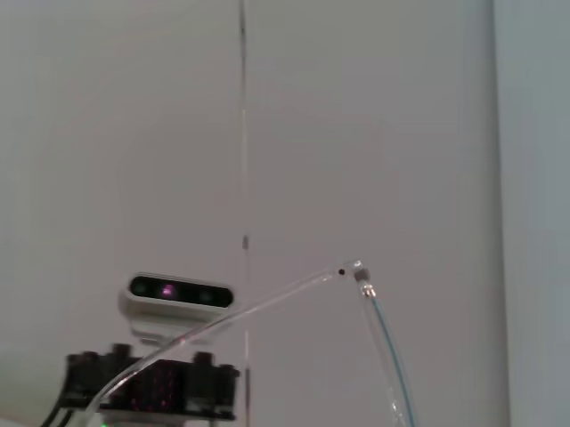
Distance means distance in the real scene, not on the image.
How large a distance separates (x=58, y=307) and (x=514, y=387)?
629mm

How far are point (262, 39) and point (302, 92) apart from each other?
0.281 feet

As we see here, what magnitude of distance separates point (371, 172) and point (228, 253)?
0.743 feet

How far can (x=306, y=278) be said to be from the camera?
74.3cm

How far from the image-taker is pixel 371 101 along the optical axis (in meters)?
0.737

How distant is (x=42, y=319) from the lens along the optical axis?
2.260 ft

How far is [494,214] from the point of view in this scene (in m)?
0.775

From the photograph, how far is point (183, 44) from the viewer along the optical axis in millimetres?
695

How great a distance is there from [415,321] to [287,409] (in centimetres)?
21.7

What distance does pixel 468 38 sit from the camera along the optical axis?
752mm

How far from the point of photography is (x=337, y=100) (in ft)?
2.394

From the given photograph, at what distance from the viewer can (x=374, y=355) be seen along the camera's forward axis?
0.762 m

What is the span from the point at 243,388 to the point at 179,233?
0.744 feet

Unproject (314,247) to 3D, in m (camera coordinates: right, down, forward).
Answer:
(0.033, 0.046, 0.741)

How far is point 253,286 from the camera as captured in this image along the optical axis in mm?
731

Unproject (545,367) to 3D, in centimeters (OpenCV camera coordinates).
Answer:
(31.9, 19.2, 68.3)

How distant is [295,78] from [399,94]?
146 millimetres

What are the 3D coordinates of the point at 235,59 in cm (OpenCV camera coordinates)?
(-7.2, -20.3, 70.6)
